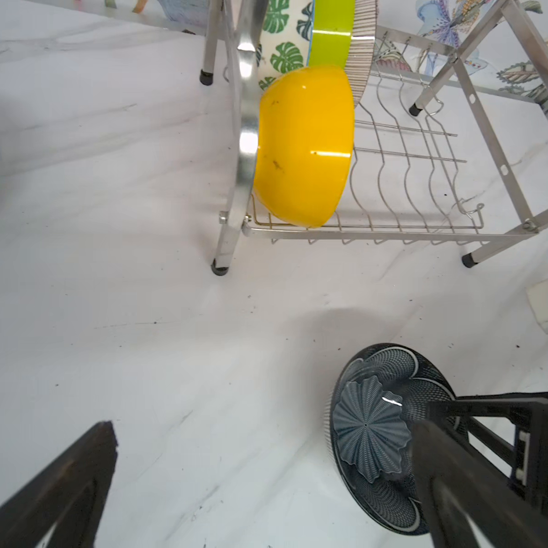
To be in line with the lime green bowl located at x=330, y=28, the fingertips should slide 5.7 centimetres to the right.
Measured sideways from the fingers, the position of the leaf-print bowl located at x=281, y=51 is 1.7 centimetres to the right.
To line the gripper up with the striped bowl located at x=363, y=57, it should move 8.8 centimetres to the right and 11.9 centimetres up.
In the gripper's camera frame, the direction toward the leaf-print bowl located at x=281, y=51 is up.
On the wrist cam picture, the lime green bowl located at x=330, y=28 is away from where the fingers aim, vertically, by 13.6 centimetres up.
